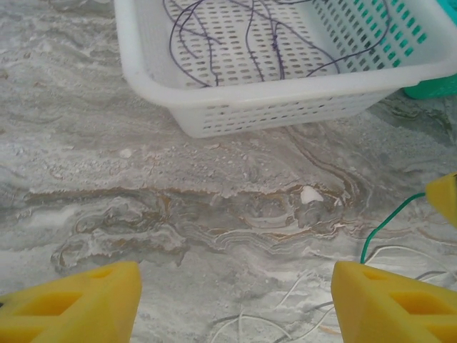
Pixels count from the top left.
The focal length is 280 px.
> What is the vertical displacement of the white basket at (x=419, y=43) from the gripper axis in the gripper's own frame, in meters? No need to be exact.
up: 0.07m
> how much do i slide the jaws over and up or down so they're lined up on the teal basket at (x=440, y=87)
In meters, please. No need to be exact.
right: 0.22m, up: 0.02m
> How far is the white basket at (x=419, y=43) in front of your fingers, counting only the gripper's forward direction, in meters? No need to be exact.
0.20m
> How far do I need to slide sideways to line up with the white basket at (x=419, y=43), in meters? No need to be exact.
right: 0.16m
